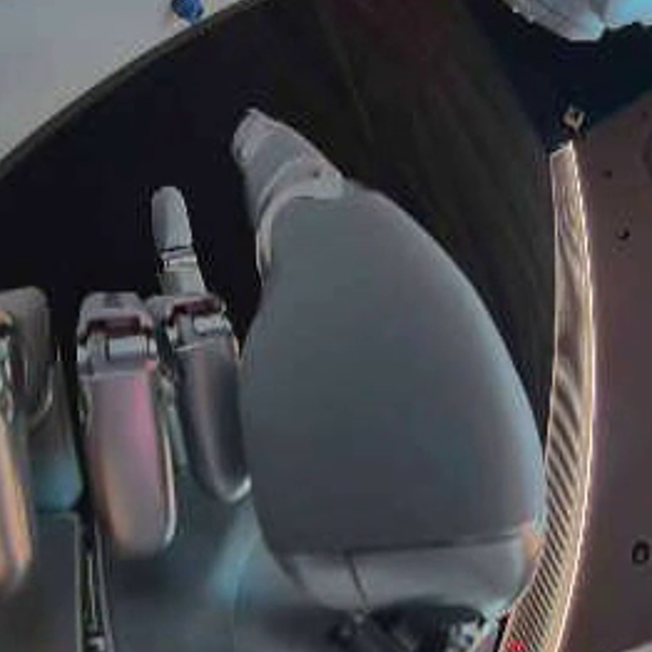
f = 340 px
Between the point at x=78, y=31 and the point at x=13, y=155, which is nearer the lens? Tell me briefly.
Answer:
That would be the point at x=78, y=31.
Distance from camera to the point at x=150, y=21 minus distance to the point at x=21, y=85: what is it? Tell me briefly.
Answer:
The point at x=150, y=21 is 6.8 centimetres farther back.
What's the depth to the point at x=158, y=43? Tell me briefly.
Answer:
Approximately 21.0 centimetres.
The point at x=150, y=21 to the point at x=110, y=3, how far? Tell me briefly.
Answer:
Around 5.6 centimetres.
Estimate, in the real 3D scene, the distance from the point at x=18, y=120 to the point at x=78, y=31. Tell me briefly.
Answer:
Estimated: 5.9 centimetres.
